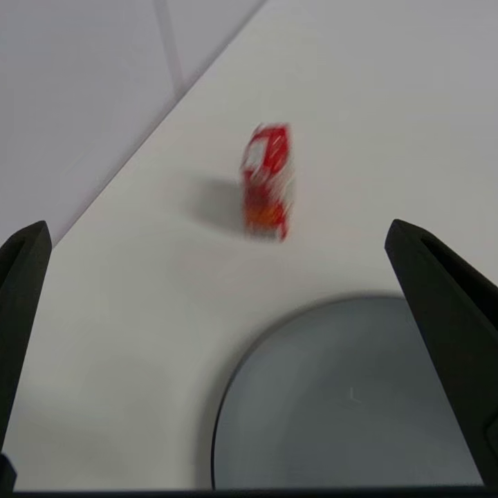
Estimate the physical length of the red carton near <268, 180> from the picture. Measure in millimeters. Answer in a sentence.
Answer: The estimate for the length of the red carton near <268, 180> is 97 mm.
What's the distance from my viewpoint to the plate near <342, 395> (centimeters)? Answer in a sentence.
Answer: The distance from the camera to the plate near <342, 395> is 30 cm.
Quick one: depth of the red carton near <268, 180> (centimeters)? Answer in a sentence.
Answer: Along the camera's viewing axis, the red carton near <268, 180> is 34 cm out.
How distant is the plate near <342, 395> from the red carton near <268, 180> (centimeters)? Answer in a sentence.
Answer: The vector from the red carton near <268, 180> to the plate near <342, 395> has a length of 16 cm.
